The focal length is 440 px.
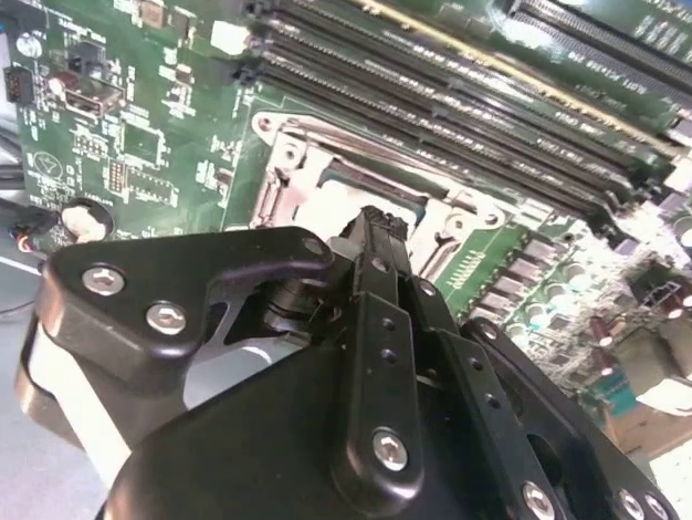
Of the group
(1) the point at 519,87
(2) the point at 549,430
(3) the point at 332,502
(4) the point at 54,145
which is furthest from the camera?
(4) the point at 54,145

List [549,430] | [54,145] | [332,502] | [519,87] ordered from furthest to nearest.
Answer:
[54,145], [519,87], [549,430], [332,502]

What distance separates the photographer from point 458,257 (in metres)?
0.187

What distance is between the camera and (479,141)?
15.3cm

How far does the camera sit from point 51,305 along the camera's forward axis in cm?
6.6

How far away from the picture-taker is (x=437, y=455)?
7.3cm

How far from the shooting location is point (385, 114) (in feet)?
0.498

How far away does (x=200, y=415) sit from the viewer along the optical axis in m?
0.061

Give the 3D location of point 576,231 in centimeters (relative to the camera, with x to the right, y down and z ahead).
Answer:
(9.1, -1.1, 17.2)

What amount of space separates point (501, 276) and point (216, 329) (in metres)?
0.131

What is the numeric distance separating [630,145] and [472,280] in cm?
7.9

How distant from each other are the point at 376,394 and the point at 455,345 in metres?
0.032

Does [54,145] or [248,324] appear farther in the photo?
[54,145]

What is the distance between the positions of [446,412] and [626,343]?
0.162 meters

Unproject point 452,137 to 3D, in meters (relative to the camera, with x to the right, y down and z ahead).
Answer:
(0.038, -0.043, 0.154)

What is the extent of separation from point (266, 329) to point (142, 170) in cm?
11.4

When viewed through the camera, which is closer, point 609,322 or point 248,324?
point 248,324

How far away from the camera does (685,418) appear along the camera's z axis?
7.42 inches

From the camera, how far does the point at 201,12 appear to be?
141 millimetres

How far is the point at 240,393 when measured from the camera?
6.8 cm

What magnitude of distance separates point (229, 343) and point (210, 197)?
103 millimetres

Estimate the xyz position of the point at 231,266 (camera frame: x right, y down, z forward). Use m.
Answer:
(-0.023, 0.001, 0.088)

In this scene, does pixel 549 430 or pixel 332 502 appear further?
pixel 549 430
